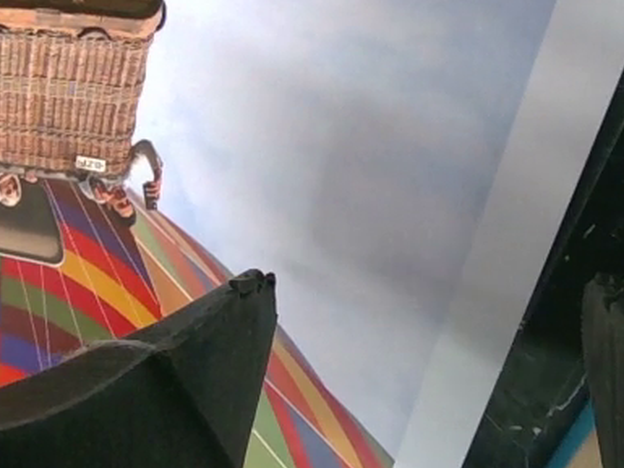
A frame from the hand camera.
> So is the spot at (564, 311) further from the camera than 87 millimeters, would you say?
Yes.
> Which is nearest the camera out of the spot at (119, 279) and the spot at (436, 206)?
The spot at (436, 206).
> Find the distance between the spot at (119, 279) and the spot at (564, 311). [millimeters]
Around 124 millimeters.
> For this image, determine the depth of the spot at (331, 243). [millimeters]
Around 174 millimeters.
> Tell me the distance from the viewpoint to the spot at (590, 358). [millimeters]
Around 132 millimeters.
> camera to the spot at (482, 303) distance pls
[millimeters]
Around 162 millimeters.
